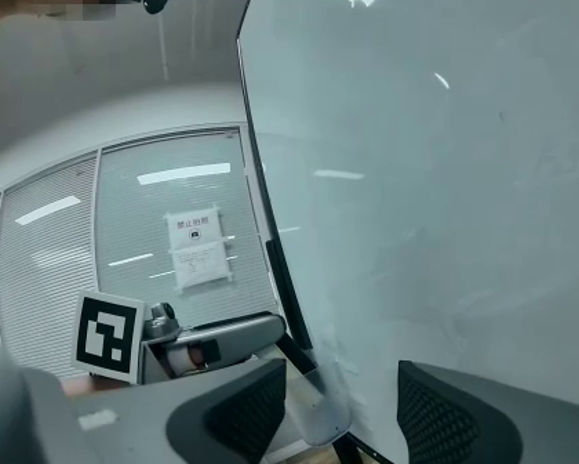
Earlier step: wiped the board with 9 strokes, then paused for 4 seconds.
### With the point at (x=487, y=236) as zero, what's the depth of the point at (x=166, y=167)?
Around 52 inches, I think.

### At what distance from the camera does the point at (x=286, y=285) appear?
Around 12 inches.

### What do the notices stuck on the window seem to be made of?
White paper

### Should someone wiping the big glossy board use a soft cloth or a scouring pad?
Cloth

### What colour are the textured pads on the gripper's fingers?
Black

### Looking at this photo, what's the depth of the spot seen at (x=316, y=412)?
7 inches.

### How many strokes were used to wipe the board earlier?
9 strokes

